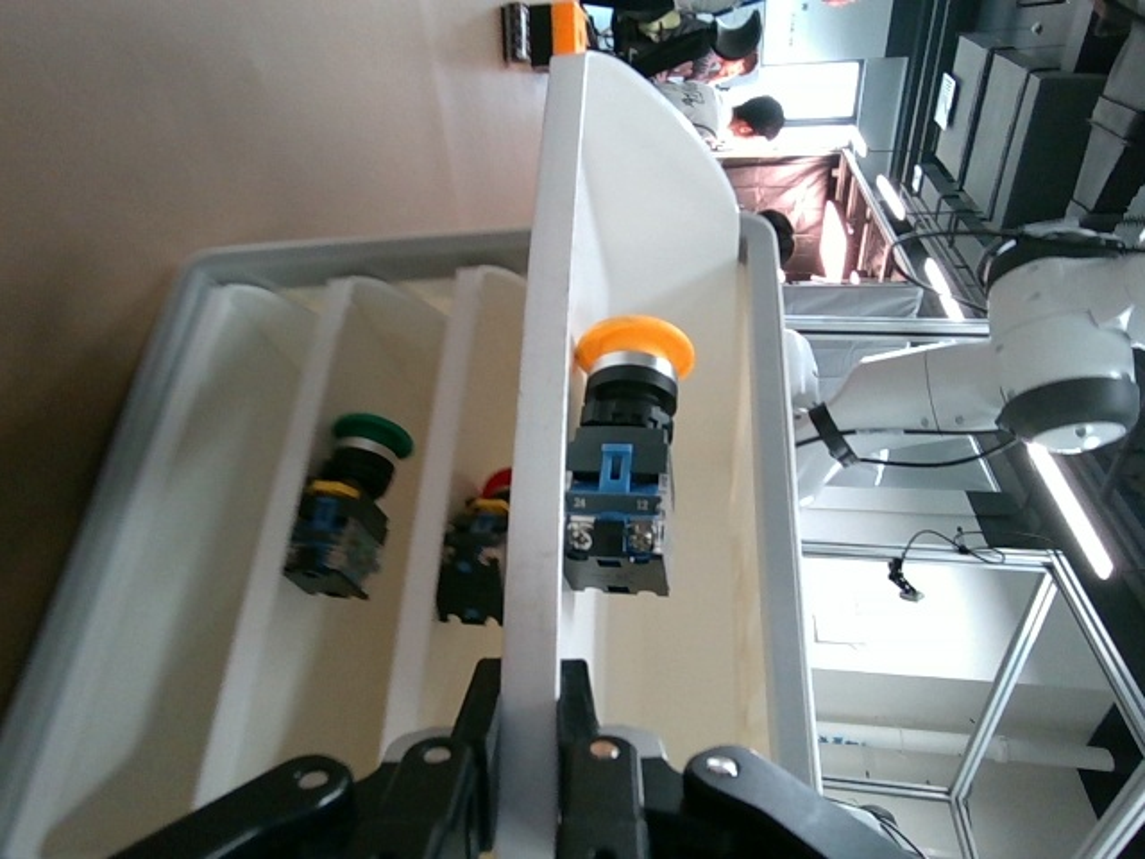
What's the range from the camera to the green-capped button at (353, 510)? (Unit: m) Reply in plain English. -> The green-capped button at (353, 510) is at a depth of 0.291 meters.
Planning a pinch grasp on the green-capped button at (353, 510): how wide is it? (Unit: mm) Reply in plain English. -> The green-capped button at (353, 510) measures 36 millimeters across.
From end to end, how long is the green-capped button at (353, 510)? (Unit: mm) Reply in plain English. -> Taking its longest dimension, the green-capped button at (353, 510) measures about 82 millimeters.
